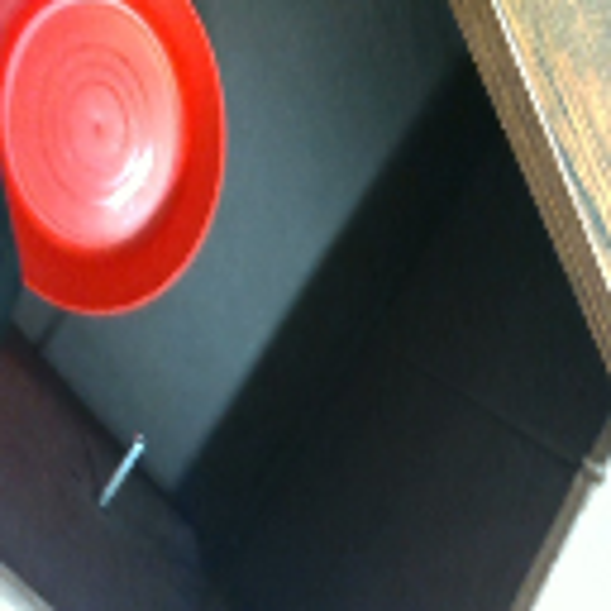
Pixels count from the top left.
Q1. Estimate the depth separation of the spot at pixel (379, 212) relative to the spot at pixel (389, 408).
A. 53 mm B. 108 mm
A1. A

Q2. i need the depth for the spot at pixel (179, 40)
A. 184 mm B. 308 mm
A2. B

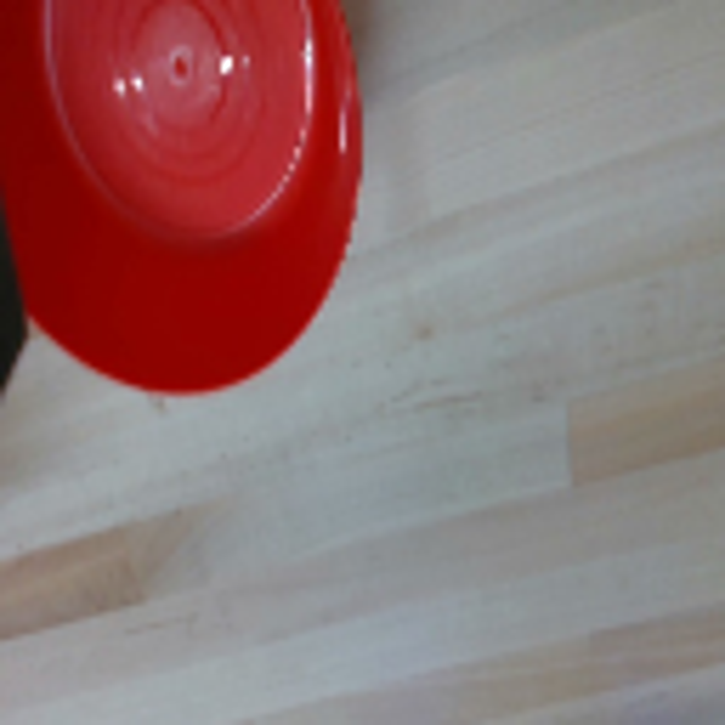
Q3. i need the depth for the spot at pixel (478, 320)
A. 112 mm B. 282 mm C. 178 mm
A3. B

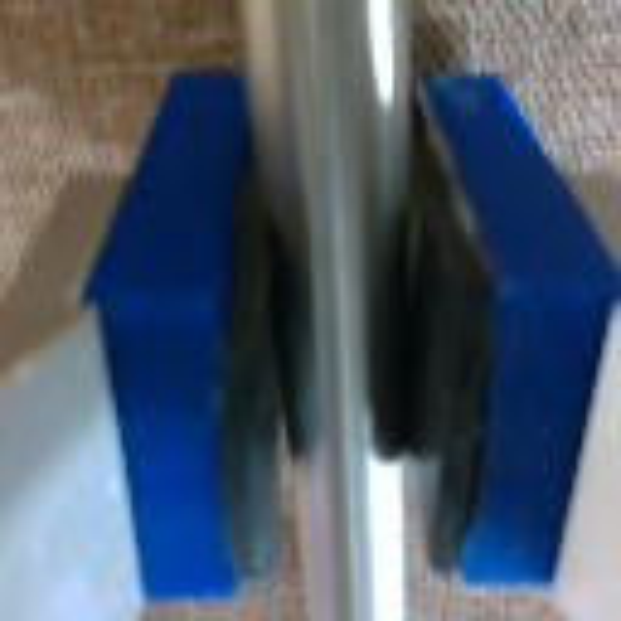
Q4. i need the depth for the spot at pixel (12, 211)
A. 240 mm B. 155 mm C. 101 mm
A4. A

